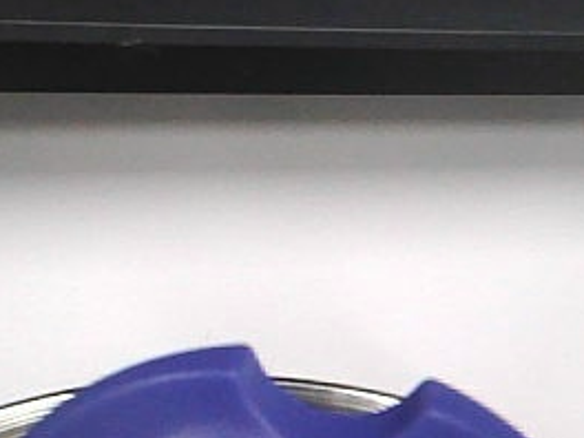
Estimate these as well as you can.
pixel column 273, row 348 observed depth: 44.6cm
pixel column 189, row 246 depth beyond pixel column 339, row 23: 6.7cm
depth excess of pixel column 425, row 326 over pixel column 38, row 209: 6.2cm
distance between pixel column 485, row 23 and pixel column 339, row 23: 5.3cm
